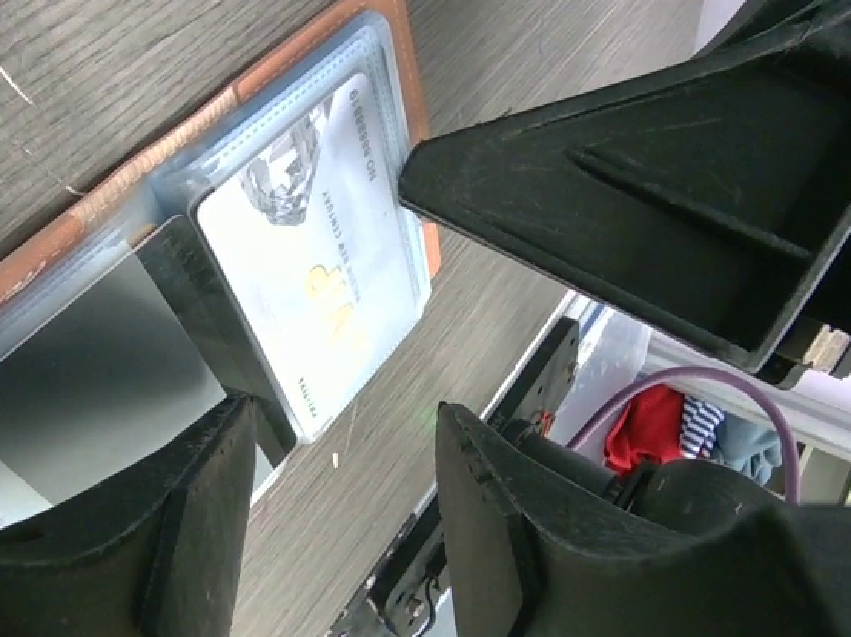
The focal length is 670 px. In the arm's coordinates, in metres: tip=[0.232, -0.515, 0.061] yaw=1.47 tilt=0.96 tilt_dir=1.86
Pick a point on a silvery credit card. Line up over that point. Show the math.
Silvery credit card: at (311, 231)
Spot straight below the gripper: (264, 368)
Offset right in the picture: about 0.016 m
Offset up in the picture: about 0.031 m
Picture right, in the arm's axes = (cos(yaw), sin(yaw)) = (cos(1.47), sin(1.47)) = (0.101, 0.995)
Picture up, in the arm's axes = (-sin(yaw), cos(yaw)) = (-0.995, 0.101)
Move = offset right * picture right + offset up * picture up = 0.016 * (0.101, 0.995) + 0.031 * (-0.995, 0.101) = (-0.029, 0.019) m
Target = tip + move = (0.232, -0.515) + (-0.029, 0.019) = (0.203, -0.496) m
Length of the move = sqrt((-0.029)^2 + 0.019^2) = 0.035 m
Lined up before the move (within 0.02 m)? 0.035 >= 0.02, so no
